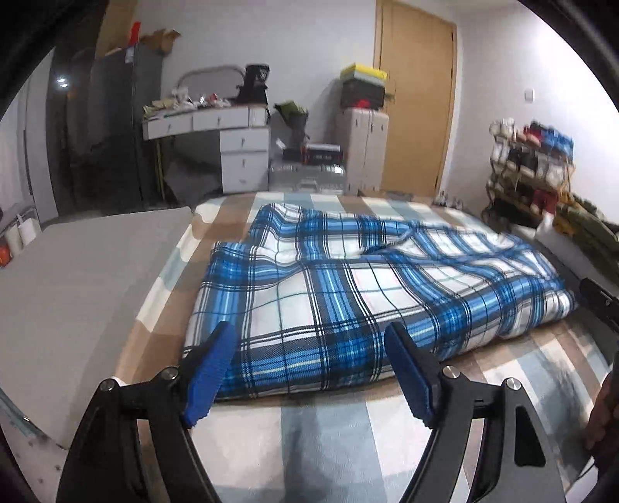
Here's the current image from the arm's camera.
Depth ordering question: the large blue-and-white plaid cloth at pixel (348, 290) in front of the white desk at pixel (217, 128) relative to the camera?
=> Yep
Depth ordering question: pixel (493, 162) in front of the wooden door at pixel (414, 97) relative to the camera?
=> Yep
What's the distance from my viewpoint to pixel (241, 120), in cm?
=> That's 134.2 centimeters.
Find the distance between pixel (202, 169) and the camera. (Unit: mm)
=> Pixel (202, 169) sits about 1604 millimeters away.
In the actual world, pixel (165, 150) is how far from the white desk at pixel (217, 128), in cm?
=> 51.5 centimeters
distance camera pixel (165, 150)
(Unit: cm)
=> About 146.0 centimeters.
